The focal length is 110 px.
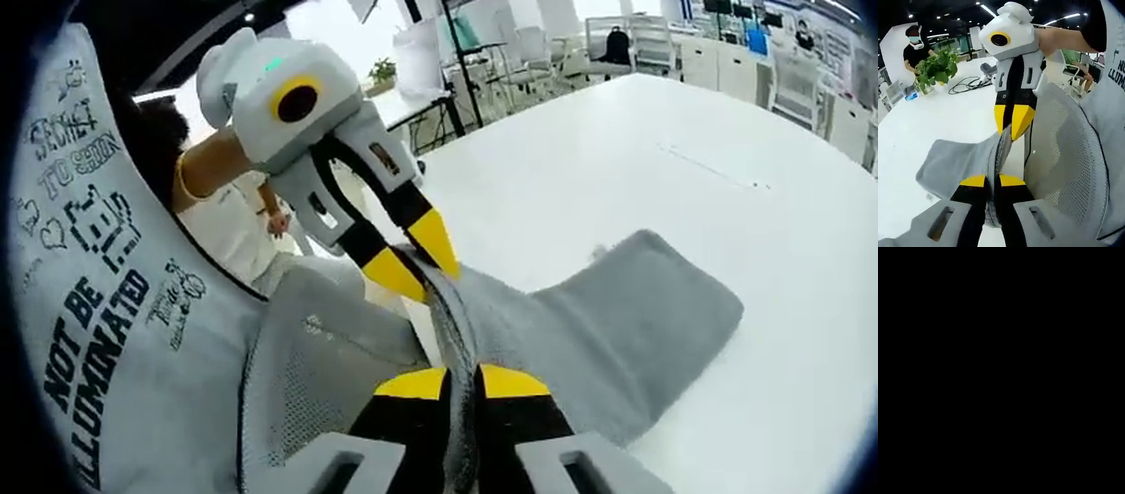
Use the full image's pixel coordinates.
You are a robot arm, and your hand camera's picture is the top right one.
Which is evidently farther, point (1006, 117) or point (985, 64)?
point (985, 64)

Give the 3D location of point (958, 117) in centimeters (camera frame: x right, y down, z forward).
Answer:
(-18.5, -2.6, 44.4)

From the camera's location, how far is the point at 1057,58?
393.5 centimetres

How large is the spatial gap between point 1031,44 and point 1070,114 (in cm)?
18.2

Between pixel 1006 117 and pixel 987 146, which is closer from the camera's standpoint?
pixel 1006 117

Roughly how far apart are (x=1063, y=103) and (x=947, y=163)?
374 millimetres

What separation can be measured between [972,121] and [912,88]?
2.406 feet

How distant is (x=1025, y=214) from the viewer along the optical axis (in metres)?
0.045

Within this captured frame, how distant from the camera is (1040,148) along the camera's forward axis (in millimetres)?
283

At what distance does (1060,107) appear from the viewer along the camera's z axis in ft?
0.831

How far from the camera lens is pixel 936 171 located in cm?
26.9

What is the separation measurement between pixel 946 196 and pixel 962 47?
1958 mm

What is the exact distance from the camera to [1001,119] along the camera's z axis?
0.503 feet

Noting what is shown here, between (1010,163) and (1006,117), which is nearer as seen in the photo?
(1006,117)

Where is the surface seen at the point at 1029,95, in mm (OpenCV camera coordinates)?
(35, -35, 131)

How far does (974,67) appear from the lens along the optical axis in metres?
1.073

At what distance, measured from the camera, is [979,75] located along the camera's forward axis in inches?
32.47
